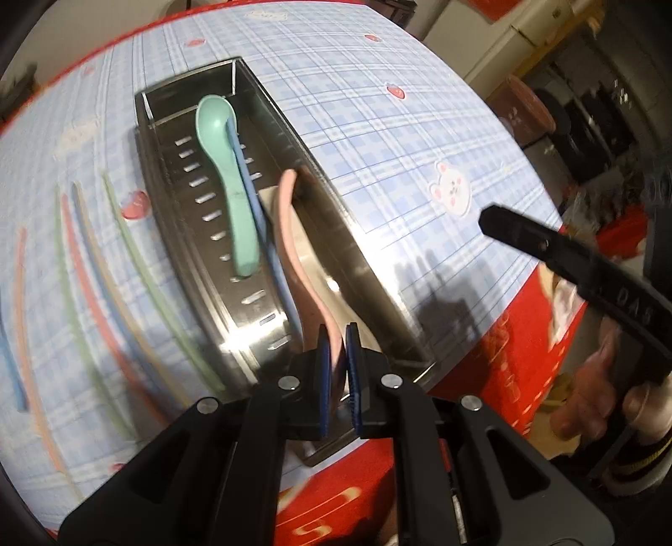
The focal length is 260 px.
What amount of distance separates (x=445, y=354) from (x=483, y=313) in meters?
0.058

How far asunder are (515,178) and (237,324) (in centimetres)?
37.2

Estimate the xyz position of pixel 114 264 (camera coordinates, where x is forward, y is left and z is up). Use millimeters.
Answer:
(131, 155, 4)

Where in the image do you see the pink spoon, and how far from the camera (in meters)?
(293, 251), 0.128 meters

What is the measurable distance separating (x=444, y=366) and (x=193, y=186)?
235 millimetres

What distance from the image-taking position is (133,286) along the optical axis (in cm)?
13.3

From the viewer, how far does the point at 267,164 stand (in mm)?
179

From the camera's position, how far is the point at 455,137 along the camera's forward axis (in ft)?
0.848

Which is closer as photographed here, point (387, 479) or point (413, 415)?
point (413, 415)

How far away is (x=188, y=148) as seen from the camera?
165mm

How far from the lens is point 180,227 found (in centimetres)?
11.9

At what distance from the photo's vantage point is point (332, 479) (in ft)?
0.457

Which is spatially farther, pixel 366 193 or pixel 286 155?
pixel 366 193

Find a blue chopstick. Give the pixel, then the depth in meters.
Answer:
(256, 209), 0.155 meters

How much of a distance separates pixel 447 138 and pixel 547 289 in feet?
0.746

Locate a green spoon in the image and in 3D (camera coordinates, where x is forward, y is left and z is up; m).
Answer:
(227, 177), at (0.151, 0.071, 0.060)

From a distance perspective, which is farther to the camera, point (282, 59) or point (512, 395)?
point (282, 59)

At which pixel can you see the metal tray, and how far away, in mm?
(318, 177), 145 mm

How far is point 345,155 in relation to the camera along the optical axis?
20.2cm

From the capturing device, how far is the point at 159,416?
11.8 cm

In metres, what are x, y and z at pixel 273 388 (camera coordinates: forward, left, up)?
(0.075, 0.020, -0.038)
